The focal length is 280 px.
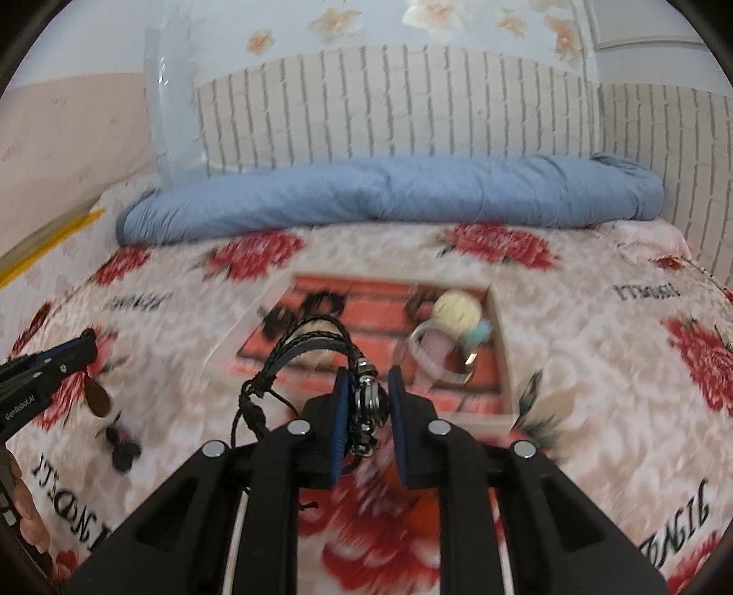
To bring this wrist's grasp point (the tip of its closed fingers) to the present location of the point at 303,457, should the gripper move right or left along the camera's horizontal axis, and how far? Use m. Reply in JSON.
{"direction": "left", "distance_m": 0.018}

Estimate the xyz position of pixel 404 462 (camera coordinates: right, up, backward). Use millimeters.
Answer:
(10, -44, -67)

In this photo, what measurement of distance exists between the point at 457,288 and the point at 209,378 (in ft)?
1.199

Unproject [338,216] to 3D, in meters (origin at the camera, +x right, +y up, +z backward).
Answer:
(-0.076, 0.220, -0.715)

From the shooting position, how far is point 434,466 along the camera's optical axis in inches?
2.54

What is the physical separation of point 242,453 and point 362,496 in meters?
0.172

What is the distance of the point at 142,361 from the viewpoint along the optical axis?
1.055ft

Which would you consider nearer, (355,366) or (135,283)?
(355,366)

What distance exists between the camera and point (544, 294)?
39.0 cm

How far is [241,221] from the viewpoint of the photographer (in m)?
0.712

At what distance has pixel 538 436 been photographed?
0.711 feet

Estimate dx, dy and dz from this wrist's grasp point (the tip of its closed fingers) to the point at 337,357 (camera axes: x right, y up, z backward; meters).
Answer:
(-0.036, -0.030, -0.198)

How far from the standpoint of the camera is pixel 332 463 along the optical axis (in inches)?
2.54

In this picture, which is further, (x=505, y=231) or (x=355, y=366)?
(x=505, y=231)

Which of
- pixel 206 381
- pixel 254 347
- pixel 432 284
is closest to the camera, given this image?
pixel 206 381

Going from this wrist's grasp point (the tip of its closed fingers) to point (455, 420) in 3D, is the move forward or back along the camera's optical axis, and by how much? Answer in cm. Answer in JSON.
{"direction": "forward", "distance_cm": 8.6}

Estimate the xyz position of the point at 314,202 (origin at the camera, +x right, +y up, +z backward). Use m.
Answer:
(-0.137, 0.255, -0.697)

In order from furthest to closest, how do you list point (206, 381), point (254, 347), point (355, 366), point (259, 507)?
1. point (254, 347)
2. point (206, 381)
3. point (355, 366)
4. point (259, 507)

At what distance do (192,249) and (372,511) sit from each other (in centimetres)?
79.6

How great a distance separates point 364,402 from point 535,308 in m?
0.373

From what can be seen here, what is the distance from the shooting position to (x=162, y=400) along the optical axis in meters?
0.260

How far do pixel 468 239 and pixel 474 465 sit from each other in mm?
625

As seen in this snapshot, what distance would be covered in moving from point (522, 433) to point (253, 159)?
1.249 meters

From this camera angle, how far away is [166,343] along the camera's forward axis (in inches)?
14.02

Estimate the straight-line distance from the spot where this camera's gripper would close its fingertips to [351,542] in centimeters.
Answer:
15.1

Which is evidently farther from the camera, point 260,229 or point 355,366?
point 260,229

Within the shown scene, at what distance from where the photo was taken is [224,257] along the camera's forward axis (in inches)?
24.35
